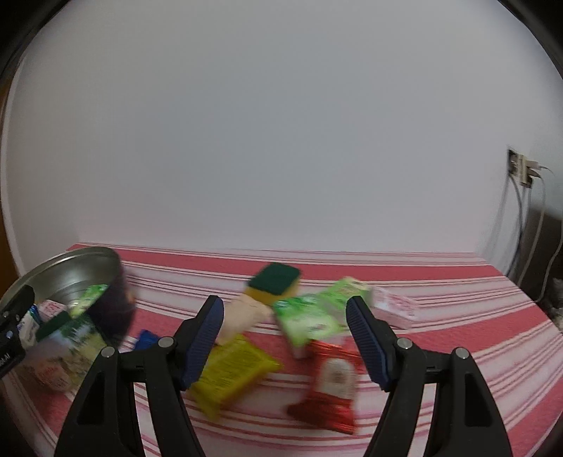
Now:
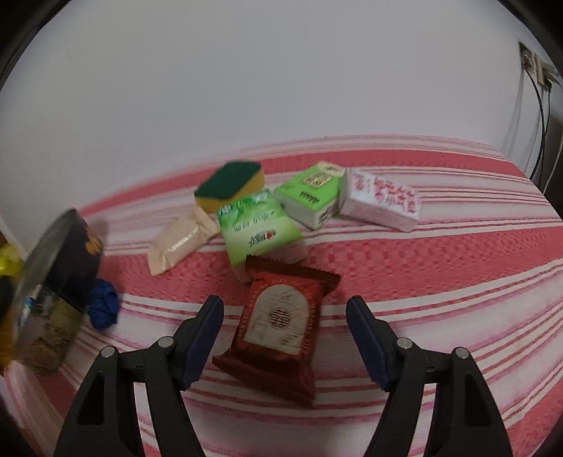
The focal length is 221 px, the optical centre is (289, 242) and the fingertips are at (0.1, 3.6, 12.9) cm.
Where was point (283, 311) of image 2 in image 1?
[339, 373]
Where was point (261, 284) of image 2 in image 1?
[323, 357]
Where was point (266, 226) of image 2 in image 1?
[318, 321]
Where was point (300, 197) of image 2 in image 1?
[336, 302]
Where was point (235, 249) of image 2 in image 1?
[297, 334]
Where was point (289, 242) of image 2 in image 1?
[335, 333]
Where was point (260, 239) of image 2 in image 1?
[315, 329]
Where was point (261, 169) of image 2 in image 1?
[300, 274]
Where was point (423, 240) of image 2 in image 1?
[417, 334]
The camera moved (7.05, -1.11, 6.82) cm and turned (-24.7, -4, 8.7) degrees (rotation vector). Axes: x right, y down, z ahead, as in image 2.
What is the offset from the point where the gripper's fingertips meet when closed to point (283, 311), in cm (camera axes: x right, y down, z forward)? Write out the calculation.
Same point in image 1: (339, 373)
Lens distortion: too large to triangulate
Depth ≈ 12.3 cm
Right of the camera ≈ -0.3 cm
Down from the camera ≈ 4.0 cm
Offset = (right, down, depth) − fingertips = (-0.3, 4.0, 12.3) − (0.1, 3.6, 12.9) = (-0.4, 0.4, -0.6) cm
Is that point where the fingertips would close? yes
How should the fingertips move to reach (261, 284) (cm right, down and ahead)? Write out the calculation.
Same point in image 1: (323, 357)
Lens distortion: too large to triangulate
Depth ≈ 13.4 cm
Right of the camera = (x − centre x) × depth ÷ focal length = (261 − 289) × 13.4 ÷ 221 = -1.7 cm
Down from the camera = (y − centre y) × depth ÷ focal length = (284 − 242) × 13.4 ÷ 221 = 2.5 cm
Offset = (right, down, depth) − fingertips = (-1.7, 2.5, 13.4) − (0.1, 3.6, 12.9) = (-1.8, -1.1, 0.5) cm
Is that point where the fingertips would close? maybe
